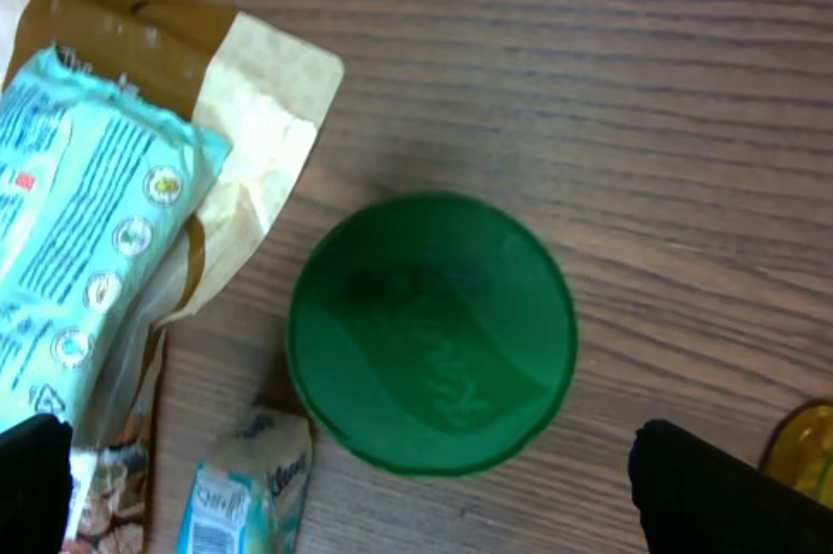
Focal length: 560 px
Moving forward 7 centimetres along where it's aimed, does the hand stay short of the snack bag at (245, 503)?
no
need to line up on the snack bag at (245, 503), how much each way
[centimeters] Reply in plain English.
Needs 3.5 centimetres left and 6.6 centimetres down to point at the snack bag at (245, 503).
